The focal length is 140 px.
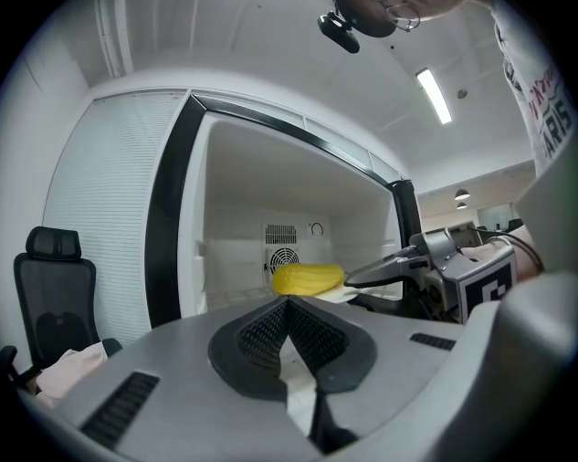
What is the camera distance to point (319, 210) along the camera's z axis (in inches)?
14.08

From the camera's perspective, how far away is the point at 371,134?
1.812 m

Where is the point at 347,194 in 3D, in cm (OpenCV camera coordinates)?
(11.7, -7.2, 25.9)

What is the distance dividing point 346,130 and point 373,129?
107.0 cm

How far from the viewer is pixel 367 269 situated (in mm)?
160

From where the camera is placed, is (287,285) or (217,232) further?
(217,232)

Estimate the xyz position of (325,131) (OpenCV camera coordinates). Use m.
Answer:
(0.388, -1.049, 1.247)

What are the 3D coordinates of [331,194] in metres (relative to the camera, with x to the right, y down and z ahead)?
(0.084, -0.070, 0.257)

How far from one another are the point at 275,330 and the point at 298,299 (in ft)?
0.091

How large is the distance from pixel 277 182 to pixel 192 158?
0.133m

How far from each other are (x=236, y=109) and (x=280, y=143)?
0.054 metres

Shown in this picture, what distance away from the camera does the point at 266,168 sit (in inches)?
6.33

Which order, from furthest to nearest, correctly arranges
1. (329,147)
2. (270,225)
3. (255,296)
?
1. (270,225)
2. (255,296)
3. (329,147)

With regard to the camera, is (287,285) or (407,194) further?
(407,194)

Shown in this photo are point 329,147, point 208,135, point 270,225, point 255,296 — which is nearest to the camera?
point 208,135

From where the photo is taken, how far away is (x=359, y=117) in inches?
68.12

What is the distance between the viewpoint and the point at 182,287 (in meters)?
0.066

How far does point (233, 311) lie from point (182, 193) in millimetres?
82

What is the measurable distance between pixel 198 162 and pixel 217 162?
0.062m

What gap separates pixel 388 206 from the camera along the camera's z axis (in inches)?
10.62

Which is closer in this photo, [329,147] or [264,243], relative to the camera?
[329,147]

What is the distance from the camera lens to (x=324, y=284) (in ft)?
0.645

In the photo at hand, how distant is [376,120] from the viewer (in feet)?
6.631
